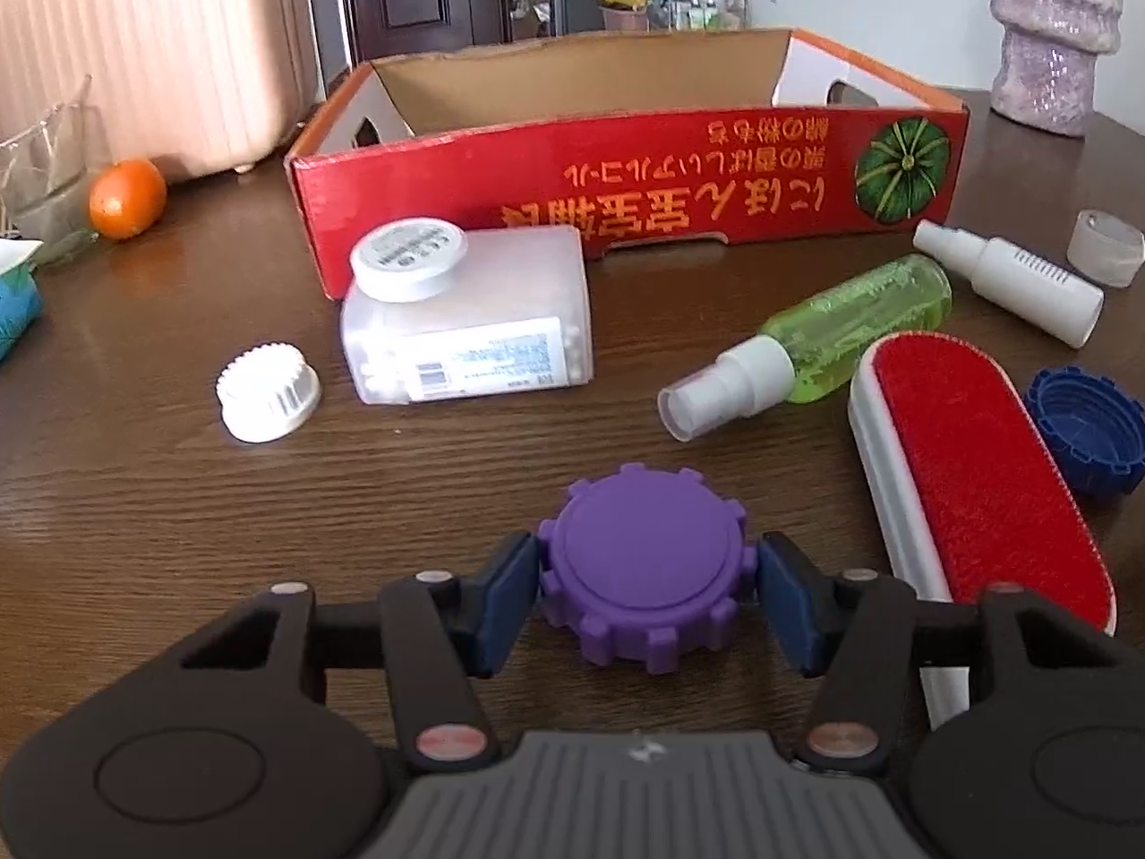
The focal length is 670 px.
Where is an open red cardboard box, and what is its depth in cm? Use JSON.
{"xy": [619, 190], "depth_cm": 28.5}
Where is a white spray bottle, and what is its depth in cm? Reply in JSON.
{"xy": [1012, 279], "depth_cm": 26.4}
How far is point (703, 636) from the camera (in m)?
0.141
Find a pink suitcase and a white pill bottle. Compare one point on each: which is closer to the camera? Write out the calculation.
Pink suitcase: pixel (144, 47), depth ≈ 34.5 cm
White pill bottle: pixel (475, 324), depth ≈ 20.8 cm
Comparison: 20.8 < 34.5
Closer to the camera: white pill bottle
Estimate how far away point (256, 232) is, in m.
0.355
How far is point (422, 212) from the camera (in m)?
0.269
